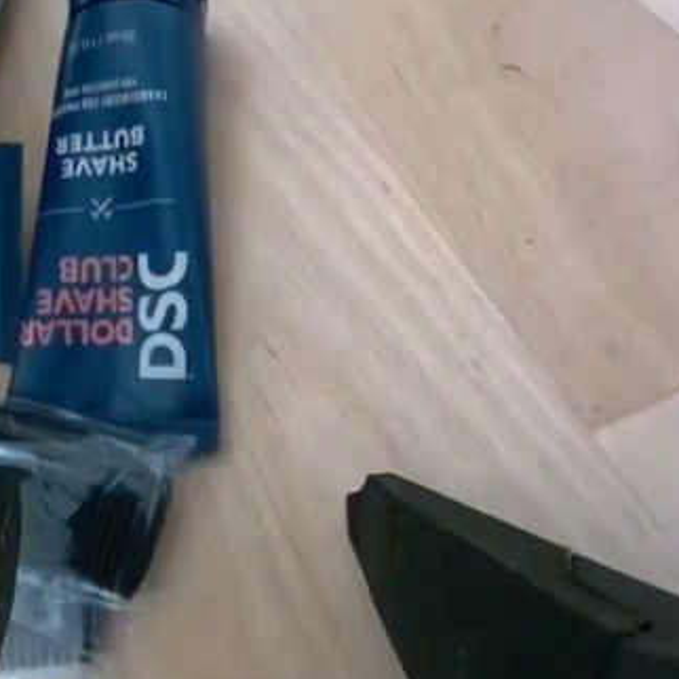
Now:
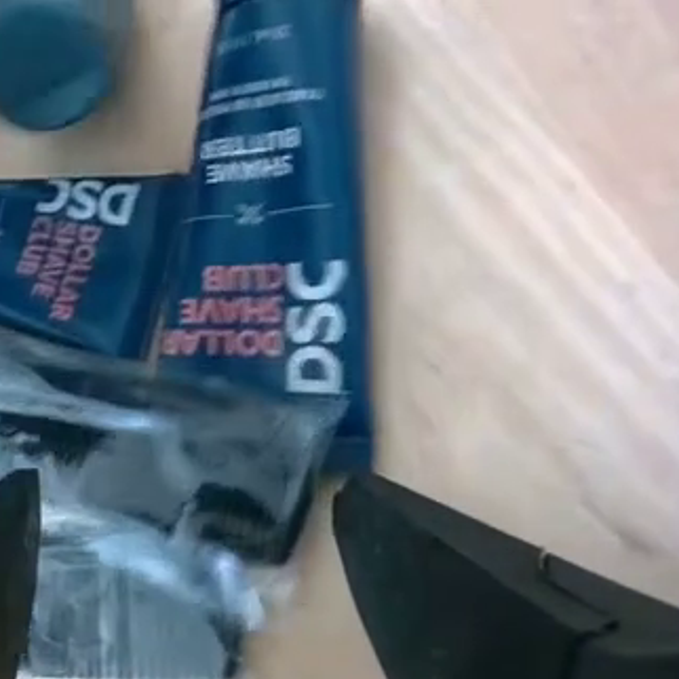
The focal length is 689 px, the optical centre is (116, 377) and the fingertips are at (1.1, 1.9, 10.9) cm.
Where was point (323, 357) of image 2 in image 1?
[171, 343]
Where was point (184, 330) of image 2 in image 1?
[40, 320]
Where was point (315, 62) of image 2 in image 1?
[160, 65]
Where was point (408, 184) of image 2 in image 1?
[248, 183]
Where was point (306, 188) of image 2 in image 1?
[152, 183]
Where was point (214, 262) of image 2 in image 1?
[67, 255]
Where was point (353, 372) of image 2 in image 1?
[198, 356]
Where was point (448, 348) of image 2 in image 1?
[285, 335]
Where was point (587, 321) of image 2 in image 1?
[402, 310]
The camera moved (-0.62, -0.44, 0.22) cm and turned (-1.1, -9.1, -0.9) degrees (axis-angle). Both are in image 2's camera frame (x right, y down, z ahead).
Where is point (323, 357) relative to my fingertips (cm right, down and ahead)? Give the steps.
Match in image 1: (171, 343)
Lens distortion: small
Corrected for the turn = (171, 343) rotated by (1.1, 9.1, 0.9) degrees = (284, 330)
Disparity in x = 284 − 323 = -39 px
Pixels from centre = 284 − 116 = 168 px
Depth = (focal length × move right − pixels from centre × move ahead) / disparity = (689 × (-0.62) − 168 × 0.22) / (-39) = (-427.18 − 36.96) / (-39) = -464.14 / (-39) = 11.9 cm
Right of the camera = (x − centre x) × depth / focal length = (323 − 116) × 11.9 / 689 = 3.6 cm
Down from the camera = (y − centre y) × depth / focal length = (357 − 377) × 11.9 / 689 = -0.3 cm
Offset = (right, down, depth) − fingertips = (3.6, -0.3, 11.9) − (1.1, 1.9, 10.9) = (2.5, -2.2, 1.0) cm
Between the fingers? no
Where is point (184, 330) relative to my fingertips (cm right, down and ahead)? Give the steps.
Match in image 1: (40, 320)
Lens distortion: small
Corrected for the turn = (40, 320) rotated by (1.1, 9.1, 0.9) degrees = (151, 307)
Disparity in x = 151 − 184 = -33 px
Pixels from centre = 151 − 116 = 35 px
Depth = (focal length × move right − pixels from centre × move ahead) / disparity = (689 × (-0.62) − 35 × 0.22) / (-33) = (-427.18 − 7.7) / (-33) = -434.88 / (-33) = 13.2 cm
Right of the camera = (x − centre x) × depth / focal length = (184 − 116) × 13.2 / 689 = 1.3 cm
Down from the camera = (y − centre y) × depth / focal length = (330 − 377) × 13.2 / 689 = -0.9 cm
Offset = (right, down, depth) − fingertips = (1.3, -0.9, 13.2) − (1.1, 1.9, 10.9) = (0.2, -2.8, 2.3) cm
Between the fingers? no
